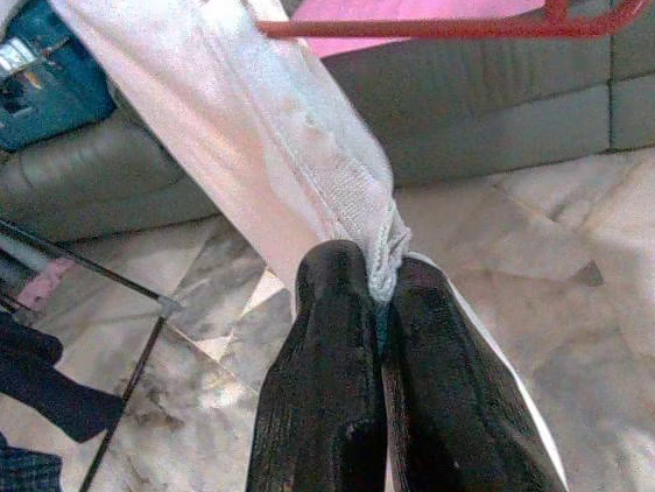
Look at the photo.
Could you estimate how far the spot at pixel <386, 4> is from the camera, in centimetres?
80.2 centimetres

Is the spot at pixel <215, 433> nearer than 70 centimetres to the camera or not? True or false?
false

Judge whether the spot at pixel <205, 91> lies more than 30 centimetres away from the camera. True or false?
false

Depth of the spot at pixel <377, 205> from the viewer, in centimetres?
9.3 centimetres

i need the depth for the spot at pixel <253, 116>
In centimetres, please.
11.8 centimetres

